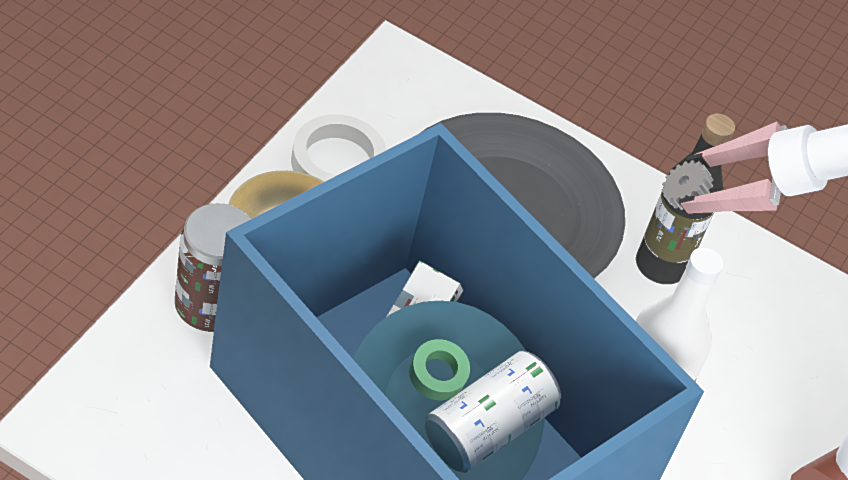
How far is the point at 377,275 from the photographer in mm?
1946

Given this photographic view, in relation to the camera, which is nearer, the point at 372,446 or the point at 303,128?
the point at 372,446

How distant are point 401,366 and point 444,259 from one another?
0.537ft

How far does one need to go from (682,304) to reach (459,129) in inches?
19.46

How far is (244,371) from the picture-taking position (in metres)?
1.799

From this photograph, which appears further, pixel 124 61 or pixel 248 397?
pixel 124 61

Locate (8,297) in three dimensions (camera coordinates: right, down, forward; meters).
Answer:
(-0.666, 0.092, 2.952)

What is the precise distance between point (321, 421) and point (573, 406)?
0.274 meters

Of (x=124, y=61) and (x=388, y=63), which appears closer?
(x=388, y=63)

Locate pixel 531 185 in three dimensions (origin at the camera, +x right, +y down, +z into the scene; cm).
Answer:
(12.1, -6.2, 208.1)

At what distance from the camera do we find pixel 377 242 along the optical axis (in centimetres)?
189.0

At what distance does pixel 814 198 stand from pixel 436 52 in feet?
4.522

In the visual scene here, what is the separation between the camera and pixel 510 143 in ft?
6.917

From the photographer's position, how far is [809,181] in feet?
5.715

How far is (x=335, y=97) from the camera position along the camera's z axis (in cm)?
212.2

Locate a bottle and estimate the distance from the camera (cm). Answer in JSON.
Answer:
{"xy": [676, 226], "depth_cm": 195.1}

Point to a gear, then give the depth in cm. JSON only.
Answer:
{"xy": [687, 182], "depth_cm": 182.9}

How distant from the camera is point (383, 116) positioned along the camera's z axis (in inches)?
83.29

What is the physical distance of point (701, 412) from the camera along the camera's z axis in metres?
1.927
